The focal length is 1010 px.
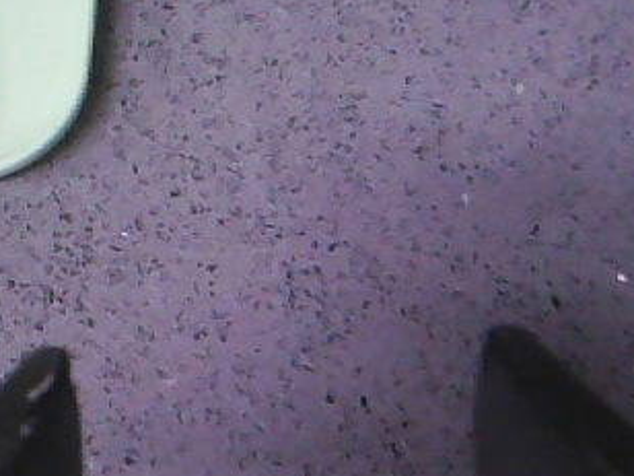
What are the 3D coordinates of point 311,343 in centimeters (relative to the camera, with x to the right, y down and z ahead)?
(-0.2, 2.8, 28.1)

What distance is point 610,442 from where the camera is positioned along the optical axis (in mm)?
91

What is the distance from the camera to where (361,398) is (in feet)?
0.91

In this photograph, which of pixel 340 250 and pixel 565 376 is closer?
pixel 565 376

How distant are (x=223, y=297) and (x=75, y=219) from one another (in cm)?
4.9

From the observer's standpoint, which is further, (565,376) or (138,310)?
(138,310)

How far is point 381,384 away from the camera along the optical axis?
10.99 inches

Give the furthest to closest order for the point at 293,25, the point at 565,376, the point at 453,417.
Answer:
the point at 293,25 → the point at 453,417 → the point at 565,376

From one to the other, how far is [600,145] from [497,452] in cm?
20.1

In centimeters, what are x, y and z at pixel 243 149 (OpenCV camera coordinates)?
(-2.1, -2.6, 29.3)

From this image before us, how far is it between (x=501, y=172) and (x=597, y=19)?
5.6 cm

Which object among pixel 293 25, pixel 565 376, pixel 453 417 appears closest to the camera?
pixel 565 376

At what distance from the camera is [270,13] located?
0.30 metres

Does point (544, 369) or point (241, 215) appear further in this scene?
point (241, 215)

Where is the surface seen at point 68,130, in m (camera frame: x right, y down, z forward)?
(-0.073, -0.031, 0.294)

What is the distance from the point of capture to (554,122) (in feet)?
0.97

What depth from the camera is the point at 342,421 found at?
0.28 meters

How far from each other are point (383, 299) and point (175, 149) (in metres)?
0.07

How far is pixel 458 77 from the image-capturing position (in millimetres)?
298

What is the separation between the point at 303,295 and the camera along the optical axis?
284 mm

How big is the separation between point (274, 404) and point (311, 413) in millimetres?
10

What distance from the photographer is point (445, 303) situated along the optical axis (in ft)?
0.93
